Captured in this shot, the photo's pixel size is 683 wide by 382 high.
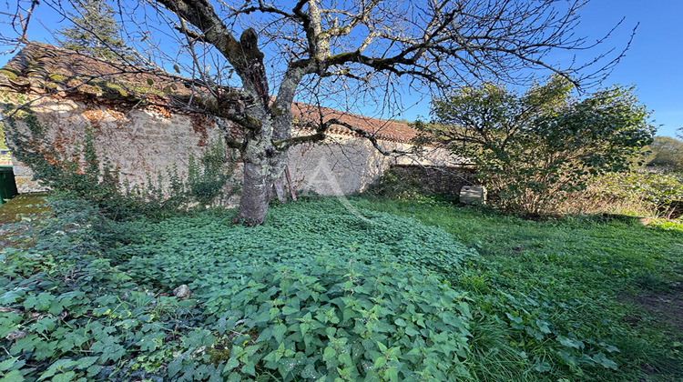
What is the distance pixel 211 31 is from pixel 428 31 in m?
3.69

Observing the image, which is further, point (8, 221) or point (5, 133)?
point (5, 133)

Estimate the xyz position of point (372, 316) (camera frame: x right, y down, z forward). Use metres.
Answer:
(0.19, 0.78, 1.44)

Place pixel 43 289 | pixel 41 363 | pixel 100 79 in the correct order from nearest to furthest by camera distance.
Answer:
pixel 41 363 < pixel 43 289 < pixel 100 79

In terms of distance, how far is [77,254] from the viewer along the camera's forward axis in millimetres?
2250

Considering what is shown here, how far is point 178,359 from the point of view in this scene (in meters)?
1.27

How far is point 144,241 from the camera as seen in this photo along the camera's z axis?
11.2 feet

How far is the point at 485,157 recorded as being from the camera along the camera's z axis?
7.22 m

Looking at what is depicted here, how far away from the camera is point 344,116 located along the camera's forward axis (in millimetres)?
10844

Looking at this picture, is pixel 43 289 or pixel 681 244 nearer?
pixel 43 289

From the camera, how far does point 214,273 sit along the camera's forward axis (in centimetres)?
237

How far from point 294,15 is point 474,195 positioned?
25.5ft

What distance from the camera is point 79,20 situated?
274cm

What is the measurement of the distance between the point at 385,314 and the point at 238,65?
4.43 metres

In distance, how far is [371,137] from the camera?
4.97m

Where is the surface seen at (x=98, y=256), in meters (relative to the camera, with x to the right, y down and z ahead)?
(-2.60, 0.70, 2.49)

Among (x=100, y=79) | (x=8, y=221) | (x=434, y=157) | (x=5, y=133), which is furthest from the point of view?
(x=434, y=157)

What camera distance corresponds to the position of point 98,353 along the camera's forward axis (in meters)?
1.32

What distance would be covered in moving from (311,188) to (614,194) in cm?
942

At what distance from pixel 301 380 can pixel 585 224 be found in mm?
7978

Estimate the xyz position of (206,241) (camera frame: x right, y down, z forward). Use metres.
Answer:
(-2.03, 0.76, 3.49)

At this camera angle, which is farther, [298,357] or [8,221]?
[8,221]

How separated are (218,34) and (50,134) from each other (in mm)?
4051
